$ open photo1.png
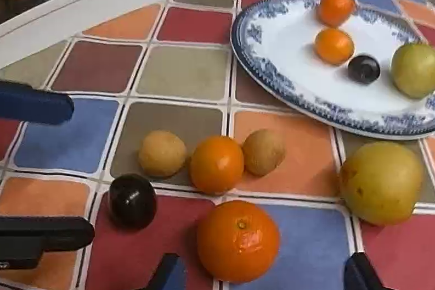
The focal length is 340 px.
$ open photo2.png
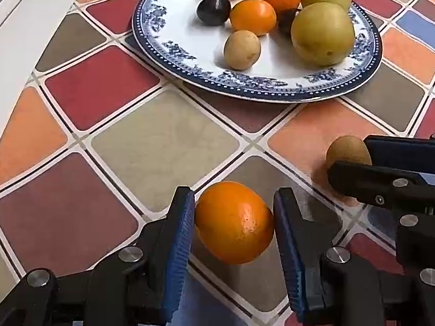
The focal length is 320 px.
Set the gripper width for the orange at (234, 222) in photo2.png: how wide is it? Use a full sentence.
The orange at (234, 222) in photo2.png is approximately 34 millimeters in width.

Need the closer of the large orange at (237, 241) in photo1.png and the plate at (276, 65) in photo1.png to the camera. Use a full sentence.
Comparing the large orange at (237, 241) in photo1.png and the plate at (276, 65) in photo1.png, the smaller distance from the camera belongs to the large orange.

